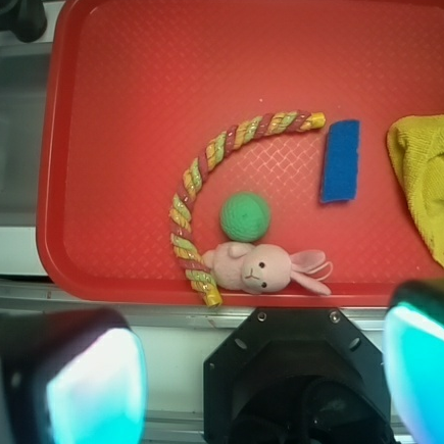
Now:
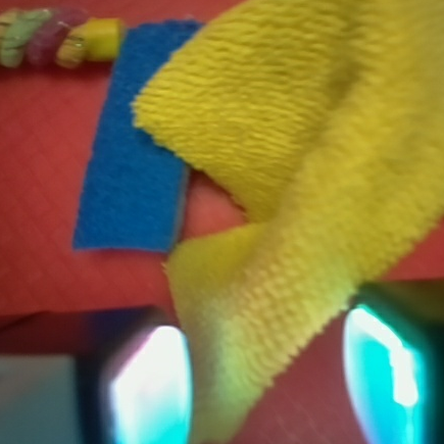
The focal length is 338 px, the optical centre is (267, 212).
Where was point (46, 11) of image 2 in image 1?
[295, 112]
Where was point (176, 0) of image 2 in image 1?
[332, 98]
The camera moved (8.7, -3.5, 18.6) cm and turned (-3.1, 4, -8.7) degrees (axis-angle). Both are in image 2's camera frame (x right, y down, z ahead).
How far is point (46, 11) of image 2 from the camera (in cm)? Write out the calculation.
Match in image 1: (295, 112)
Lens distortion: too large to triangulate
Depth by eye ≈ 9.8 cm
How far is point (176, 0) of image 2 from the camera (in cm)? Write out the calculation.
Match in image 1: (332, 98)
Lens distortion: too large to triangulate
Depth by eye ≈ 11.5 cm
